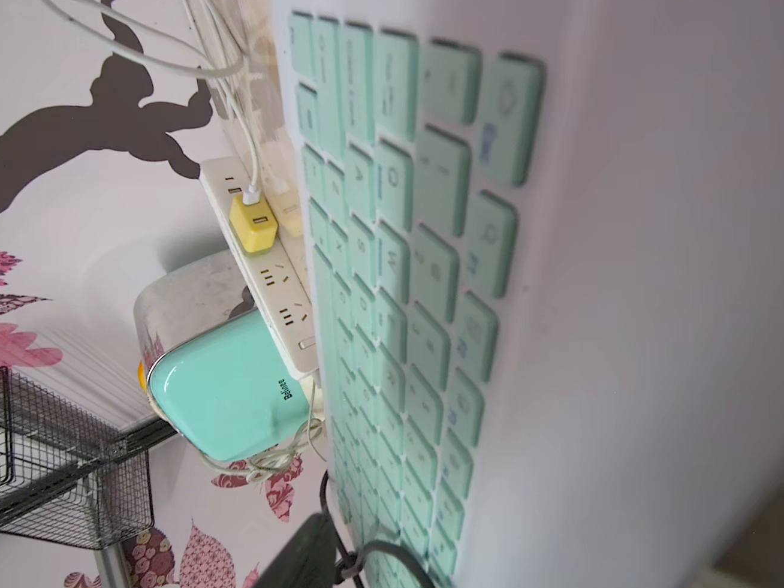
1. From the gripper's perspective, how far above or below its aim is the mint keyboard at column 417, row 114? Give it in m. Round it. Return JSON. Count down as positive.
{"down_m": -0.08}
